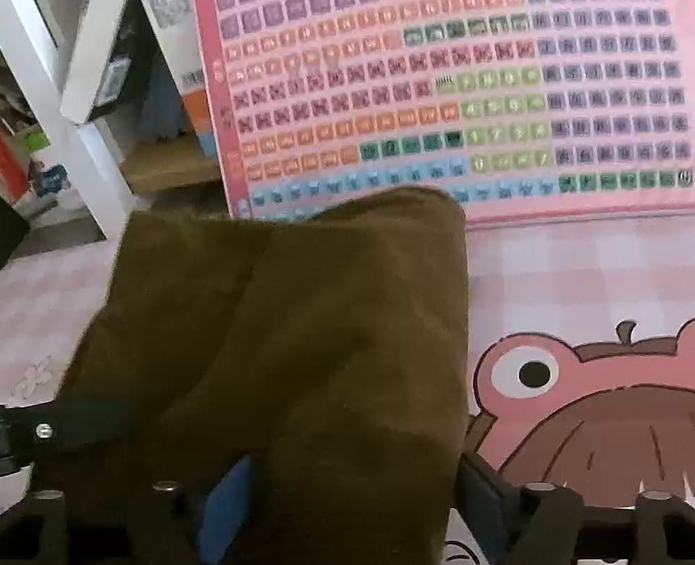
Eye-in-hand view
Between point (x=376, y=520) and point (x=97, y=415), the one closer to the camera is point (x=376, y=520).
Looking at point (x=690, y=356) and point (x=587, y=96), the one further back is point (x=587, y=96).
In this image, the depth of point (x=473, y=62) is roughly 275 mm.
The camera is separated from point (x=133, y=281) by 224 mm.
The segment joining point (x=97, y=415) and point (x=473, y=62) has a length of 254 mm.
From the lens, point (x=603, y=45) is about 252 mm away.
